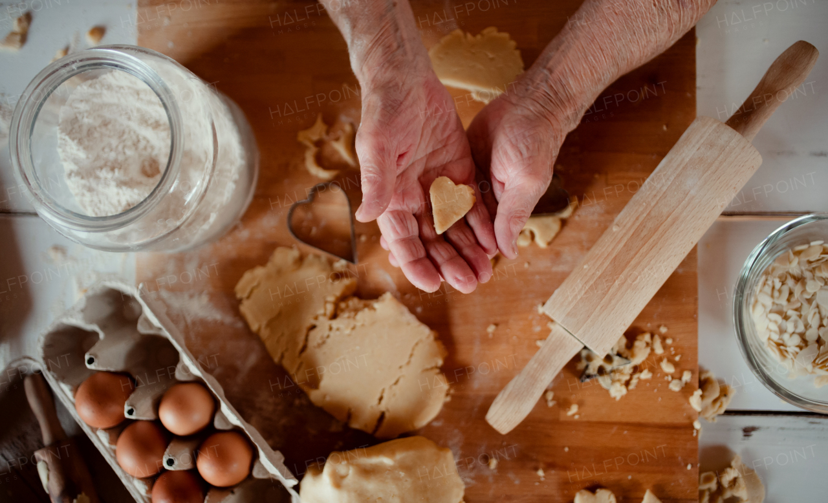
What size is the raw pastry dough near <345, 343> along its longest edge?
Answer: 8.5 inches
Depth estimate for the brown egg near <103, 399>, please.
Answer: 18.1 inches
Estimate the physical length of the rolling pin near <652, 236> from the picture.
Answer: 16.7 inches
